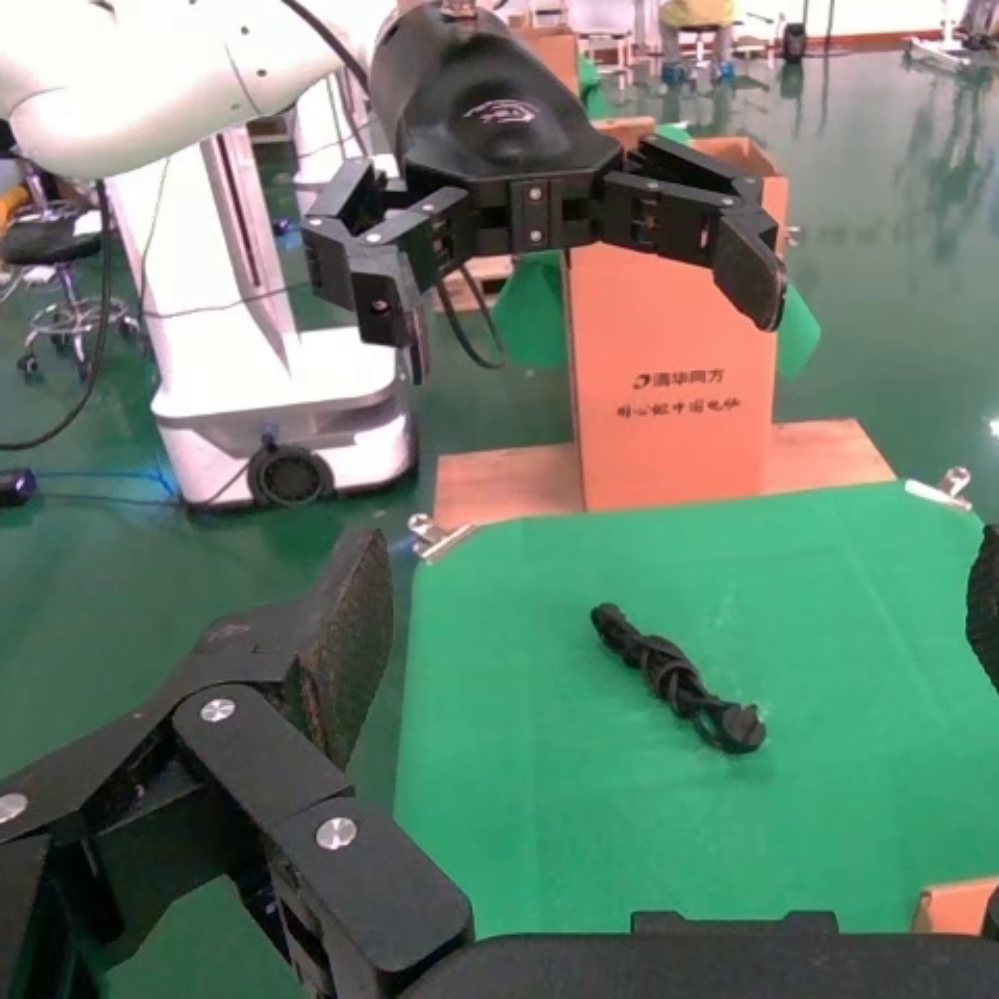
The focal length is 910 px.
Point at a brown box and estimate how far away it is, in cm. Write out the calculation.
Pixel: (675, 359)
Edge pixels: (574, 378), (773, 366)
Size in the image = √((773 − 574)² + (378 − 366)²) = 199 px
Real size ≈ 21.0 cm
Distance from the camera = focal length × real size ÷ size in the image = 910 × 21.0 ÷ 199 = 96.0 cm
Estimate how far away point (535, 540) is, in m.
0.94
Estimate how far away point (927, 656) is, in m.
0.78
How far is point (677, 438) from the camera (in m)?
0.98
